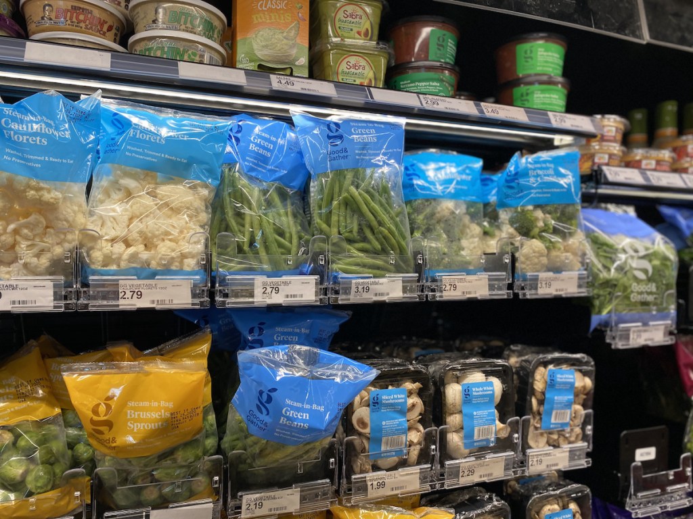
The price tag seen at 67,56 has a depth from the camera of 89.7 cm.
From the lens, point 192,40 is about 97.8 cm away.
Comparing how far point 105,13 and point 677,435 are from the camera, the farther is point 677,435.
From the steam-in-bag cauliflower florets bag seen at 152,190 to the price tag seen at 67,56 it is 18.0 cm.
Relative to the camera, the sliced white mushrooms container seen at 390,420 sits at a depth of 97.3 cm.
